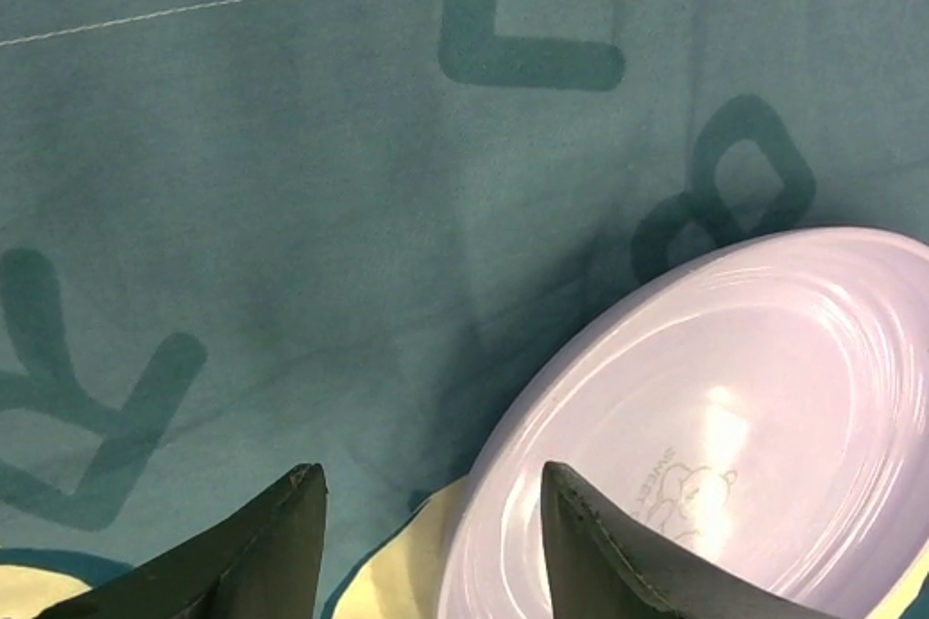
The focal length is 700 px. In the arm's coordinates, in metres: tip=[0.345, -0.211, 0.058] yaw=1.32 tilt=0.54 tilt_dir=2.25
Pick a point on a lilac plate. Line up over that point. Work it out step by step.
Lilac plate: pixel (722, 464)
Going straight down, the gripper lands at: (381, 407)
Error right in the picture ~ 0.116 m
Error up in the picture ~ -0.042 m
Picture right, in the arm's axes = (cos(yaw), sin(yaw)) = (cos(1.32), sin(1.32)) = (0.248, 0.969)
Picture up, in the arm's axes = (-sin(yaw), cos(yaw)) = (-0.969, 0.248)
Move = error right * picture right + error up * picture up = 0.116 * (0.248, 0.969) + (-0.042) * (-0.969, 0.248) = (0.069, 0.102) m
New position = tip + move = (0.345, -0.211) + (0.069, 0.102) = (0.414, -0.109) m
Distance to move = sqrt(0.069**2 + 0.102**2) = 0.123 m
Already lined up (within 0.02 m)? 0.123 >= 0.02, so no
